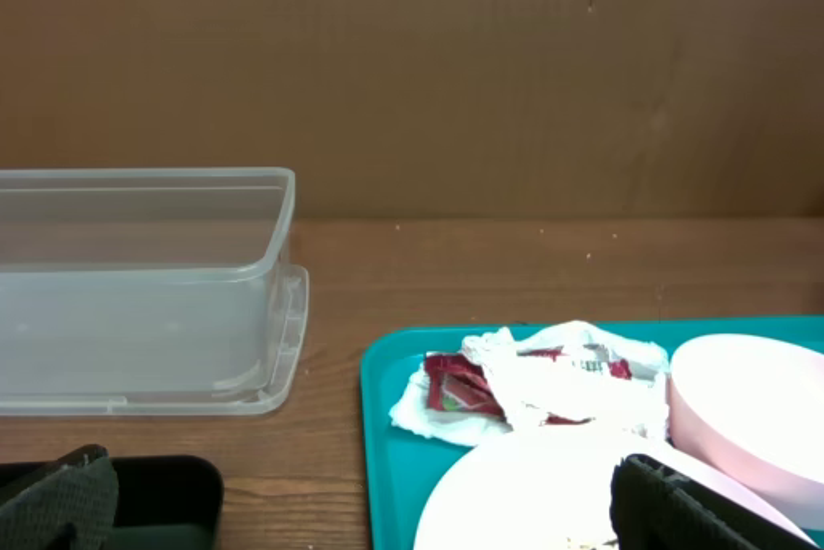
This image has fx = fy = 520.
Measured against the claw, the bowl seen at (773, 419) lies right.
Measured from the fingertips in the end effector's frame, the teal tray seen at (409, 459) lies 2.5 centimeters right, 14.9 centimeters down and 15.8 centimeters forward.
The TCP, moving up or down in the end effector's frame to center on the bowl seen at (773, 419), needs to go 13.9 centimeters down.
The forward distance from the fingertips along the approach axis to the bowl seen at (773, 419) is 18.1 centimeters.
